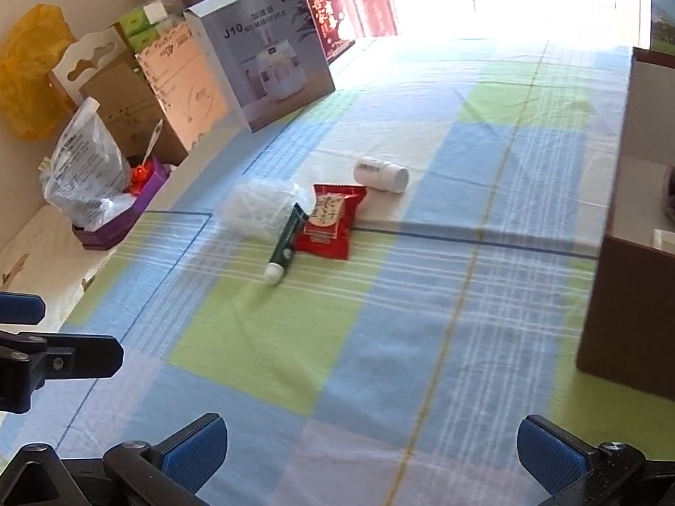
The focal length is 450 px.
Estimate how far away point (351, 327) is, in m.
0.32
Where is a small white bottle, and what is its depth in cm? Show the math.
Position in the image: (381, 175)
Opposite edges: (353, 168), (408, 182)
Size in the image = sqrt((408 - 353)**2 + (182 - 168)**2) = 57 px
Real size ~ 5.1 cm
Depth = focal length * real size / size in the image = 450 * 5.1 / 57 = 40.3 cm
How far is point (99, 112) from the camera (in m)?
1.03
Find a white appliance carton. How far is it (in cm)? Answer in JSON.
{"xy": [261, 61], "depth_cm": 47.5}
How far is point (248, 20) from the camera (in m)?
0.43
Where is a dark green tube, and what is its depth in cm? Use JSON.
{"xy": [286, 245], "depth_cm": 37.4}
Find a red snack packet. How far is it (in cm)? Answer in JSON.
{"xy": [330, 221], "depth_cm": 36.5}
